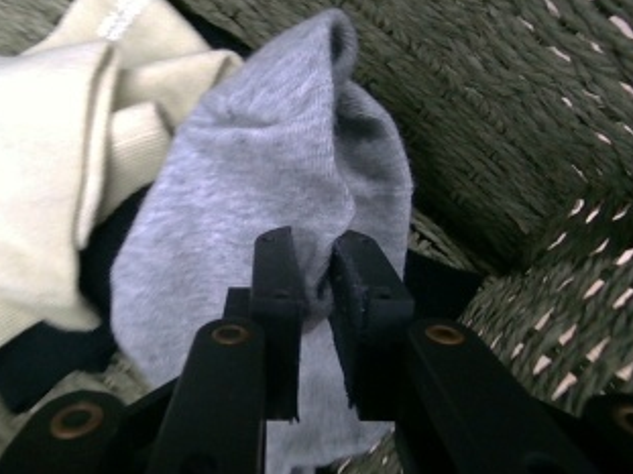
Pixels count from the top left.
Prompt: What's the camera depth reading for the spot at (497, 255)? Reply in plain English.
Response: Close to 172 mm.

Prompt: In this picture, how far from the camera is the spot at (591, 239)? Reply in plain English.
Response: The camera is 140 mm from the spot at (591, 239).

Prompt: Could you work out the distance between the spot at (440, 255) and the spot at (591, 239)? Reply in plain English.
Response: My estimate is 48 mm.

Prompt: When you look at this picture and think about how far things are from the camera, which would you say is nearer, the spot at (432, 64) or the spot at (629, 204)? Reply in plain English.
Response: Pretty sure it's the spot at (629, 204).

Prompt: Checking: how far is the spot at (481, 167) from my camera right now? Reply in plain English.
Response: About 167 mm.

